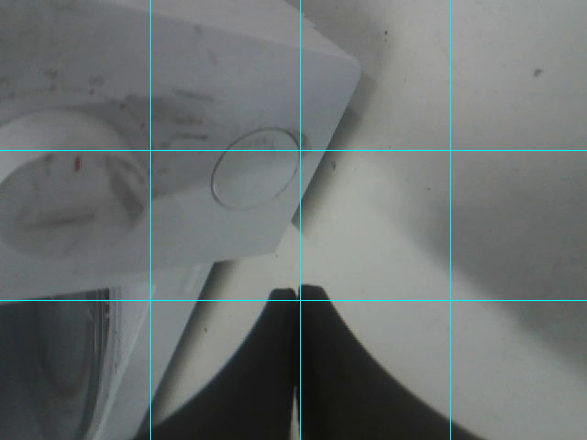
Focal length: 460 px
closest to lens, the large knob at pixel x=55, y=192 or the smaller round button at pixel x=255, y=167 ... The large knob
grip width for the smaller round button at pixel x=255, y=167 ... 0.034 m
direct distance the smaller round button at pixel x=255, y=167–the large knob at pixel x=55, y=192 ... 0.067 m
